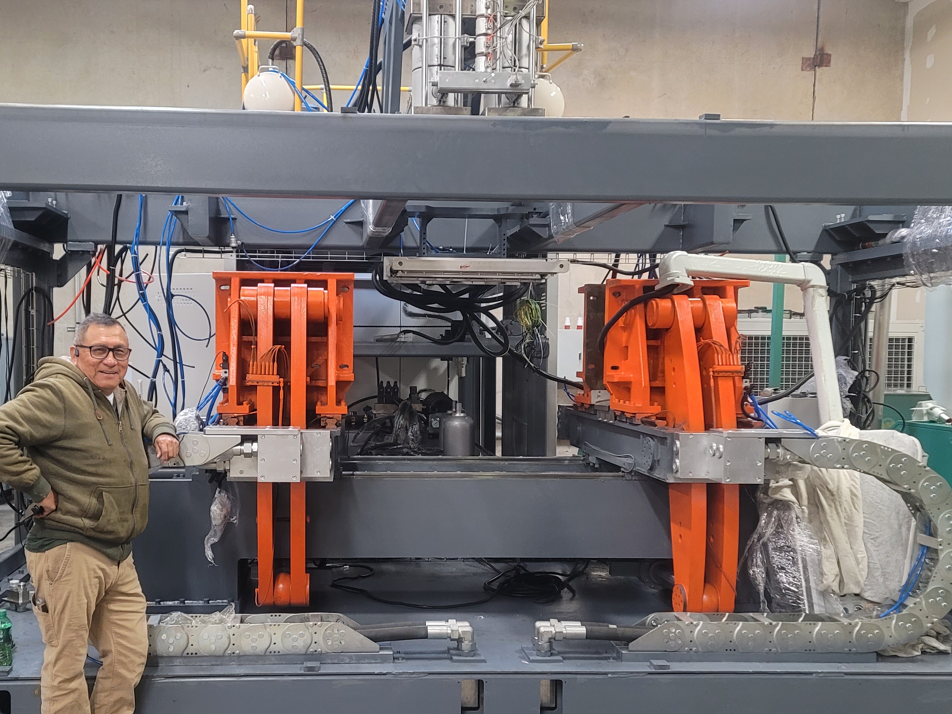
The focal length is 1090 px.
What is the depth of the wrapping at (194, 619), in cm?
425.8
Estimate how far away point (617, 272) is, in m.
5.18
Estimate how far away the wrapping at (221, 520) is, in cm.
450.7
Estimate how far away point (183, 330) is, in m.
5.34
